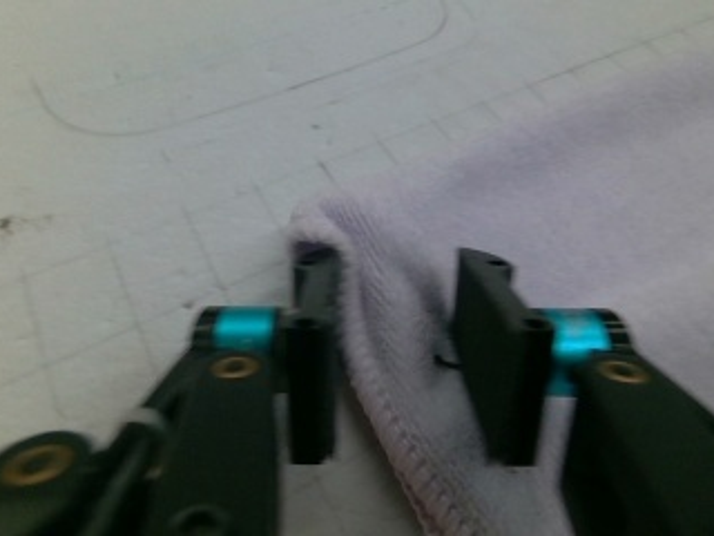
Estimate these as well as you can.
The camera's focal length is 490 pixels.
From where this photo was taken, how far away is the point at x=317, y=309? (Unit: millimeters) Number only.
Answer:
76
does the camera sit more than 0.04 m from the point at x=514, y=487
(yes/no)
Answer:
yes
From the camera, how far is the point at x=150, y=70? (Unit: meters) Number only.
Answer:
0.152
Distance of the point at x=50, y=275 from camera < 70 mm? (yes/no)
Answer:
no
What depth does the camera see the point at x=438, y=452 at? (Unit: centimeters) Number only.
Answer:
8.2
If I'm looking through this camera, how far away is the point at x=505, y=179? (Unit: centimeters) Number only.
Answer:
12.8
